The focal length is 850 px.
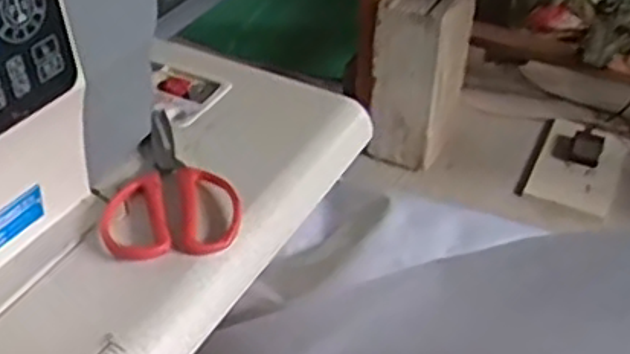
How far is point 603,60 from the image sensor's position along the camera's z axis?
6.891ft

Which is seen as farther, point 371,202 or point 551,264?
point 371,202

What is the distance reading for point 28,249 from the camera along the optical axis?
62.8 centimetres

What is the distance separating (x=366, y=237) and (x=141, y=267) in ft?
1.334

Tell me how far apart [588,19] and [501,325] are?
139.0cm

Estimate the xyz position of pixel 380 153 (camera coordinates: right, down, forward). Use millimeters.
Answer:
(152, -55, 1971)

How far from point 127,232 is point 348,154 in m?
0.220

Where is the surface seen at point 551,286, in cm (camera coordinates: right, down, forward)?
(21.2, 9.8, 76.3)

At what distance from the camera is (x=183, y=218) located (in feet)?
2.161

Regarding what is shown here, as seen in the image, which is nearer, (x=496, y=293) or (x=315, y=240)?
(x=496, y=293)

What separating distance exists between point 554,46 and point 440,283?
1.324 meters

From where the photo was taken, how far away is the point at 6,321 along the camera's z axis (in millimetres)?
576

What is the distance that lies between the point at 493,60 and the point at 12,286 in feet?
5.477

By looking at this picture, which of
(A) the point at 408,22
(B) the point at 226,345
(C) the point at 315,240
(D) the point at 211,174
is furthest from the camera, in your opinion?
(A) the point at 408,22

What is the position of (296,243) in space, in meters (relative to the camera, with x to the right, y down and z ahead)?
(-0.022, 0.080, 1.027)

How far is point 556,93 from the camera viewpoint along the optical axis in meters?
2.082

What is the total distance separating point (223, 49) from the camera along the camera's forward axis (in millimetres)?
2214

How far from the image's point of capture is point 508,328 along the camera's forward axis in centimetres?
78.9

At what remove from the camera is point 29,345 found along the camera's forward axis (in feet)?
1.844

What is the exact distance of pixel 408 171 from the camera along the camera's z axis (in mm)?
1974

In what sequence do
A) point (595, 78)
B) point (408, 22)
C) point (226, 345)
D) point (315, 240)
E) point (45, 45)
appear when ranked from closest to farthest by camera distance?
point (45, 45), point (226, 345), point (315, 240), point (408, 22), point (595, 78)

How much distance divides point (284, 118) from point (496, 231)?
0.294 metres

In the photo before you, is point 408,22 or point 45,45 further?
point 408,22
